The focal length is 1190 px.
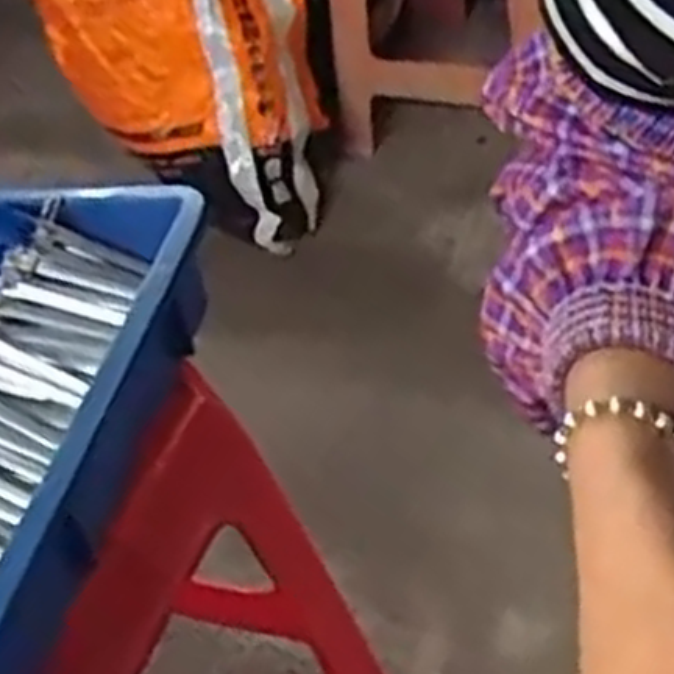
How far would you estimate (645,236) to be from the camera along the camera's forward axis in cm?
35.4

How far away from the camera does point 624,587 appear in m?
0.276

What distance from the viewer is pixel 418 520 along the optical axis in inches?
43.81

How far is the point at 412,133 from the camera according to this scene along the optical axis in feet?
5.139

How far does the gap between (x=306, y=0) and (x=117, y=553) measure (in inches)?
40.03

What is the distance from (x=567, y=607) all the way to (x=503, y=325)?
69.5cm

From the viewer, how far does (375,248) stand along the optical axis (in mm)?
1524

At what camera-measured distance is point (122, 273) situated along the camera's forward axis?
70.6 centimetres

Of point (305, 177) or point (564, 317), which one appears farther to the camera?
point (305, 177)

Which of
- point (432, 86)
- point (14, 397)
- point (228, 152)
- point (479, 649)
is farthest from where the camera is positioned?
point (432, 86)

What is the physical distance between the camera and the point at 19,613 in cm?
49.8

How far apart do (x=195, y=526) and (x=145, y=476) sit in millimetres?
58

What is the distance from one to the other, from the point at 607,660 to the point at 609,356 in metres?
0.098

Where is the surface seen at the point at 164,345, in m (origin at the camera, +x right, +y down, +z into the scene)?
(-0.091, 0.004, 0.632)

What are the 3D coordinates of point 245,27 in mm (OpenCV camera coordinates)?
(-107, -363, 1396)

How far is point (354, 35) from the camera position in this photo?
1494mm

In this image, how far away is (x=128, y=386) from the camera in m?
0.594

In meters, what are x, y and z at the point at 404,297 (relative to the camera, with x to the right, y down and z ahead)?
(0.088, -0.051, 1.525)

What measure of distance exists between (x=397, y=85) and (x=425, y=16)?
20.2 cm

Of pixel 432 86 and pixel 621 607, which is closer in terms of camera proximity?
pixel 621 607

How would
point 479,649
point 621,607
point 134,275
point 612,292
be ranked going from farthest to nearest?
point 479,649 → point 134,275 → point 612,292 → point 621,607

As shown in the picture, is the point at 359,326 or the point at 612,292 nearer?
the point at 612,292

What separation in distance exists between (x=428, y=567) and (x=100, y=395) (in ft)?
1.900
